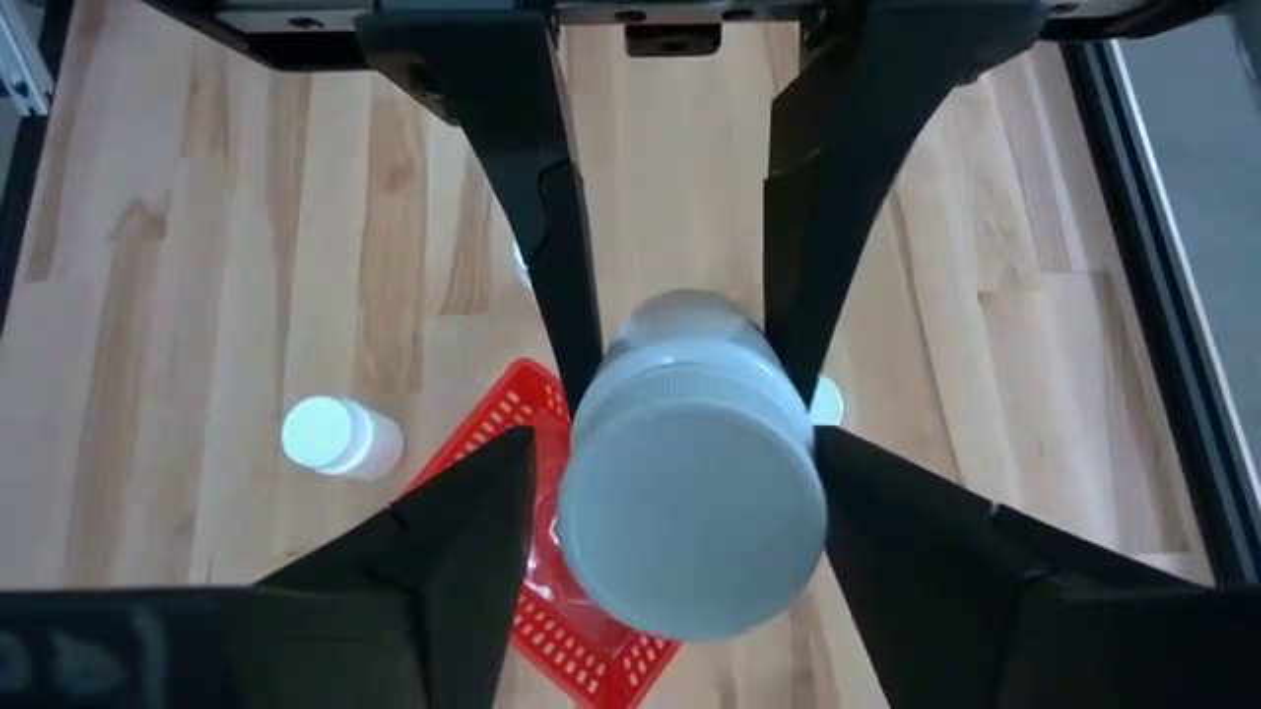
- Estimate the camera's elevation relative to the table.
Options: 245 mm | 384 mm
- 384 mm
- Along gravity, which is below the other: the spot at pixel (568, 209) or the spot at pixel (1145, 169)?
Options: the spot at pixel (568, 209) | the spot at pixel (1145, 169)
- the spot at pixel (1145, 169)
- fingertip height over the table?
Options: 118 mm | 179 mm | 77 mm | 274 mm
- 274 mm
